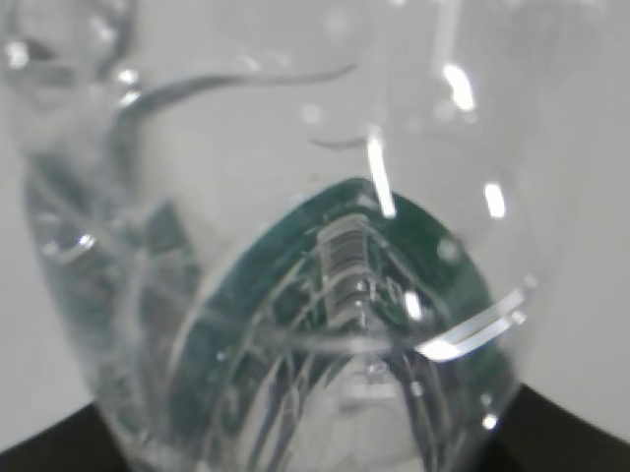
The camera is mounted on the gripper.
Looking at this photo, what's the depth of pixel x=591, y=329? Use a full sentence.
Relative to the camera, pixel x=591, y=329 sits at a depth of 0.287 m.
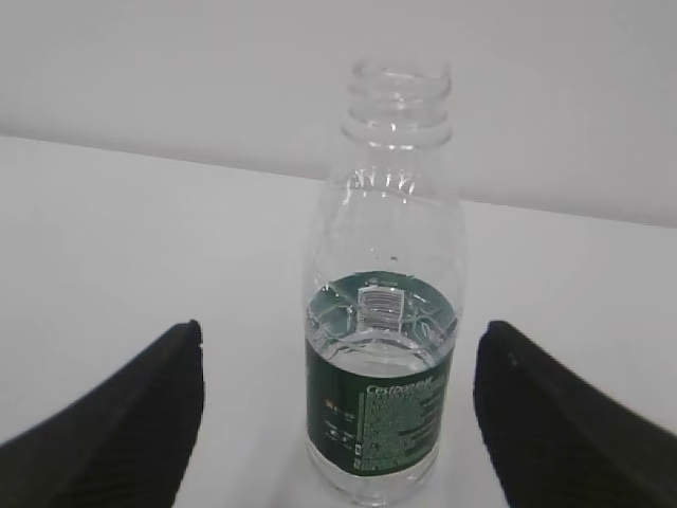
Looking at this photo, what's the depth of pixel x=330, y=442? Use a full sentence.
Relative to the camera, pixel x=330, y=442 sits at a depth of 0.203 m.
